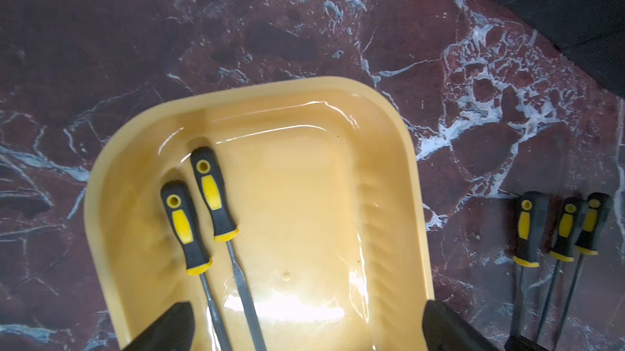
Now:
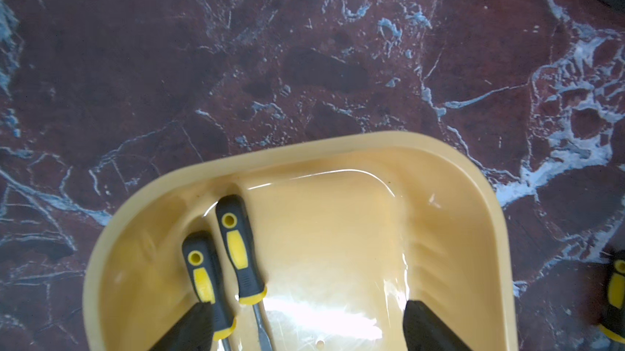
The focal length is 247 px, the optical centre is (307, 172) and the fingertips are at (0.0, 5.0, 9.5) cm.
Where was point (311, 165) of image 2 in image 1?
[271, 118]
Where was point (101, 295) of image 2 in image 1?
[101, 223]
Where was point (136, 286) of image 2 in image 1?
[123, 224]
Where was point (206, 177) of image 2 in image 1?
[180, 115]
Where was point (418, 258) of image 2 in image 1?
[363, 198]
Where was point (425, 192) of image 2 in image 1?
[364, 140]
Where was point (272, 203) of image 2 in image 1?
[239, 155]
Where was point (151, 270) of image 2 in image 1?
[134, 212]
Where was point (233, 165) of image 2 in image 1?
[203, 102]
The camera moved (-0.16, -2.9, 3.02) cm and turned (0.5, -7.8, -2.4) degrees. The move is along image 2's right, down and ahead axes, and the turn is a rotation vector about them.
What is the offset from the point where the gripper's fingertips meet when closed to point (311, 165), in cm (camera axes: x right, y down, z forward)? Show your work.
In image 1: (271, 118)
Lens distortion: small, but non-square pixels can throw off triangulation
Depth ~ 14.7 cm
Right of the camera = (x - centre x) * depth / focal length = (311 - 307) * 14.7 / 247 = 0.2 cm
Down from the camera = (y - centre y) * depth / focal length = (165 - 172) * 14.7 / 247 = -0.4 cm
From the fingertips = (right, down, depth) - fingertips = (0.2, -0.4, 14.7) - (0.0, 5.0, 9.5) = (0.2, -5.4, 5.2) cm
Between the fingers? no
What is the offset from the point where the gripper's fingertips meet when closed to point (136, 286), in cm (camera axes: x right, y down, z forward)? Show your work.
In image 1: (123, 224)
Lens distortion: small
Corrected for the turn = (123, 224) rotated by (-0.5, 7.8, 2.4) degrees = (169, 215)
Parallax in y = 215 - 286 = -71 px
Pixels from centre = 215 - 172 = 43 px
Depth = (focal length * move down - pixels from centre * move ahead) / parallax = (247 * (-2.9) - 43 * 3.02) / (-71) = (-716.3 - 129.86) / (-71) = -846.16 / (-71) = 11.9 cm
Right of the camera ~ -8.3 cm
Down from the camera ~ 5.2 cm
From the fingertips = (right, down, depth) - fingertips = (-8.3, 5.2, 11.9) - (0.0, 5.0, 9.5) = (-8.3, 0.2, 2.4) cm
Between the fingers? no
